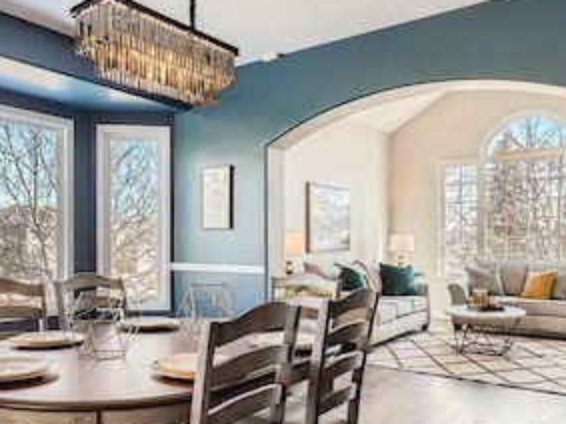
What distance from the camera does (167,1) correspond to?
3.46m

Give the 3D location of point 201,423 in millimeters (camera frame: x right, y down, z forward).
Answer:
(-232, 585, 1487)

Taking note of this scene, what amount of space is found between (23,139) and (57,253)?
101 centimetres

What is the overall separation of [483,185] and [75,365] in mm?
7726

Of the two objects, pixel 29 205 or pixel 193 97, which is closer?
pixel 193 97

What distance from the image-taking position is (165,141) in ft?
16.7

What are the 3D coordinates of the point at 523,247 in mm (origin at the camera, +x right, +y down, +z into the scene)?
(3314, 521, 8384)

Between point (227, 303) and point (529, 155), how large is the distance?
5.59m

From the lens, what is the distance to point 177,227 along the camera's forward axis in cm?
506

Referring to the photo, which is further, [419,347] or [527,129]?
[527,129]

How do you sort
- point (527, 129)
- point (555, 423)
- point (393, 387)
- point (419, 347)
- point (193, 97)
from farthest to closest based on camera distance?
1. point (527, 129)
2. point (419, 347)
3. point (393, 387)
4. point (555, 423)
5. point (193, 97)

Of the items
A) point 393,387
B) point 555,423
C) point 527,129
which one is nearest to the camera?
point 555,423

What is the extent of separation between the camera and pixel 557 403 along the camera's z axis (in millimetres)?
4255

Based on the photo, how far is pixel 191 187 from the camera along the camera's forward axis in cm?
500

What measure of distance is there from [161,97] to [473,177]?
5692 mm

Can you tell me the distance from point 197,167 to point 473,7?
246 cm

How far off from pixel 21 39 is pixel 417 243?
6.89 meters

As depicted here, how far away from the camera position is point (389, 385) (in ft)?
15.1

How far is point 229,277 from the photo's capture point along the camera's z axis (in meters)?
4.78

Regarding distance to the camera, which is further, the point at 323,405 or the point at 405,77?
the point at 405,77

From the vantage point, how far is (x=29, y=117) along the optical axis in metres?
4.36

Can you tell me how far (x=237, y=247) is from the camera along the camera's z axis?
4761 mm

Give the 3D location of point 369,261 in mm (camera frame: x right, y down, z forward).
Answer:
(1248, 766, 8688)
